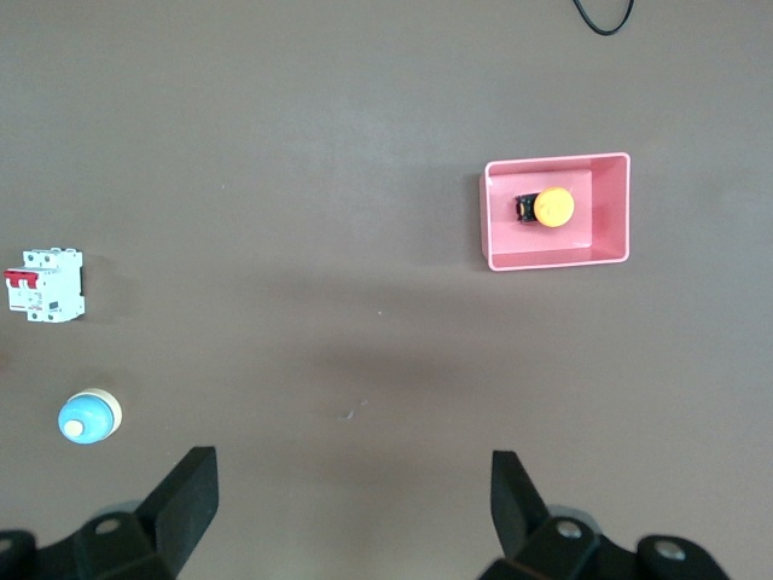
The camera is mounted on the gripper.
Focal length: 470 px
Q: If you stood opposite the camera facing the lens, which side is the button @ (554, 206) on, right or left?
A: Left.
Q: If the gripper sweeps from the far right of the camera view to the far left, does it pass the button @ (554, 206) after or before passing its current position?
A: Before.
